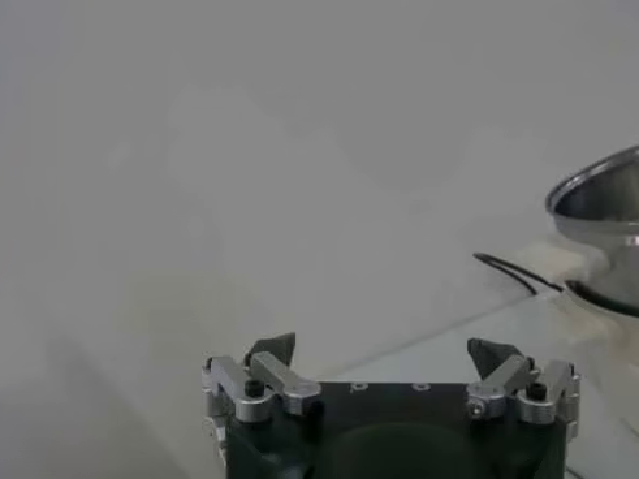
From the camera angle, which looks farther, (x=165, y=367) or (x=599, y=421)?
(x=165, y=367)

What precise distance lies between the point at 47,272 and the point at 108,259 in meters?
0.088

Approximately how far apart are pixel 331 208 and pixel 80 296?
391mm

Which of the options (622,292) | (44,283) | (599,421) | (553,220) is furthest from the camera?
(44,283)

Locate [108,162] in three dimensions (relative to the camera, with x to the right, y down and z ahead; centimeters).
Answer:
(-29.1, -10.8, 62.4)

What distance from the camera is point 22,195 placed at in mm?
631

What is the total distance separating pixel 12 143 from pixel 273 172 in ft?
1.150

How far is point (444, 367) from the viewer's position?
60.3cm

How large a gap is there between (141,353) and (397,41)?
1.975 feet

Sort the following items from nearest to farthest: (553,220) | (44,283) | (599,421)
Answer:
(553,220)
(599,421)
(44,283)

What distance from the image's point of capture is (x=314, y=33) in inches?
23.46

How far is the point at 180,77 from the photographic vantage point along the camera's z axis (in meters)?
0.604

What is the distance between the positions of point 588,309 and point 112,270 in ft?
2.018

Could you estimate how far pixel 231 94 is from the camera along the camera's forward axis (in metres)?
0.609

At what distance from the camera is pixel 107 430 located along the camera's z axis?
70.7 centimetres

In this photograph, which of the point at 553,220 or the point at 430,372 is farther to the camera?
the point at 430,372

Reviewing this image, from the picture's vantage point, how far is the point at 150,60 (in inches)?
23.60

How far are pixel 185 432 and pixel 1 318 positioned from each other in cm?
31.9

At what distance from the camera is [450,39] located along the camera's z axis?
601 mm

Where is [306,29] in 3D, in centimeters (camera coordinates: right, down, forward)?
(-1.7, -29.0, 59.5)

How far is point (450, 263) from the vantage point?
0.670m

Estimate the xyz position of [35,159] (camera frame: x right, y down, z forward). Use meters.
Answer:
(-0.386, -0.110, 0.622)

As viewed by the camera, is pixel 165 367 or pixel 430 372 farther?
pixel 165 367
